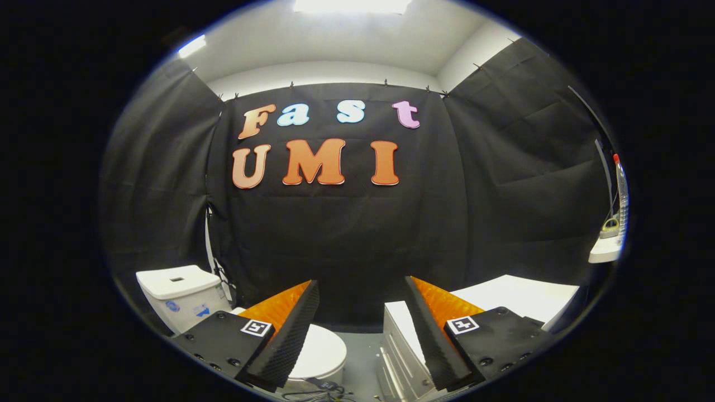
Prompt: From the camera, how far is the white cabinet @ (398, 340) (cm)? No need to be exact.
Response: 30 cm.

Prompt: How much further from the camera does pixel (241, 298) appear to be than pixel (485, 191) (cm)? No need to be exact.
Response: 21 cm.

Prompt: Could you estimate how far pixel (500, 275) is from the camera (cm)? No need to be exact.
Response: 79 cm.

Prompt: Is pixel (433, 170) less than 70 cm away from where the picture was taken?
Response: Nope.

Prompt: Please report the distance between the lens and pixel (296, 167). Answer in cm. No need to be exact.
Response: 106 cm.

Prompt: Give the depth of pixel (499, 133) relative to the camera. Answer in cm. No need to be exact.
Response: 79 cm.

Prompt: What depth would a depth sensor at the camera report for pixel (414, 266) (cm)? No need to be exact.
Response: 103 cm.

